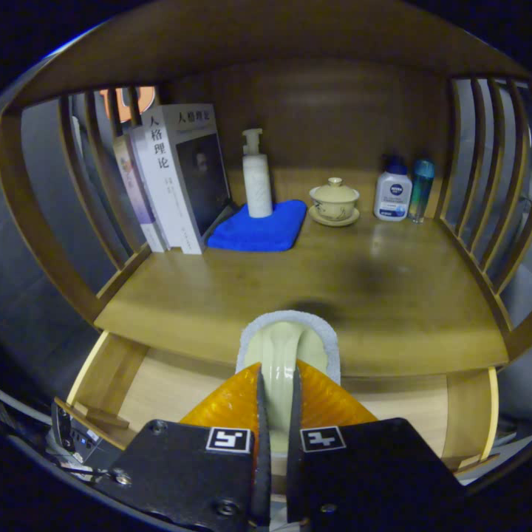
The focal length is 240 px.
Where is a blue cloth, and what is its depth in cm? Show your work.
Pixel: (247, 233)
Edge pixels: (213, 233), (301, 223)
Apparent span = sqrt((301 - 213)^2 + (233 - 223)^2) = 89 px
Actual span: about 14.2 cm
Depth = focal length * actual span / apparent span = 240 * 14.2 / 89 = 38.3 cm
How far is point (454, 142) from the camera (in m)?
0.275
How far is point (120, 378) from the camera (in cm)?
27.0
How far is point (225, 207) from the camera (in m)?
0.437
